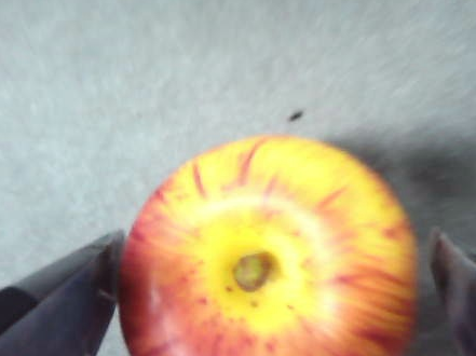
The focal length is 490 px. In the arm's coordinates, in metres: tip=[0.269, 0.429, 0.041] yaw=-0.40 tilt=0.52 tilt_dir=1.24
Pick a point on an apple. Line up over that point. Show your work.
Apple: pixel (266, 273)
Spot straight below the gripper: (280, 242)
Error right in the picture ≈ -0.002 m
Error up in the picture ≈ -0.005 m
Picture right, in the arm's axes = (cos(yaw), sin(yaw)) = (cos(-0.40), sin(-0.40)) = (0.921, -0.389)
Picture up, in the arm's axes = (-sin(yaw), cos(yaw)) = (0.389, 0.921)
Move = error right × picture right + error up × picture up = -0.002 × (0.921, -0.389) + (-0.005) × (0.389, 0.921) = (-0.004, -0.004) m
New position = tip + move = (0.269, 0.429) + (-0.004, -0.004) = (0.265, 0.425) m
Distance to move = √((-0.004)² + (-0.004)²) = 0.006 m
Lined up already (within 0.02 m)? 0.006 < 0.02, so yes
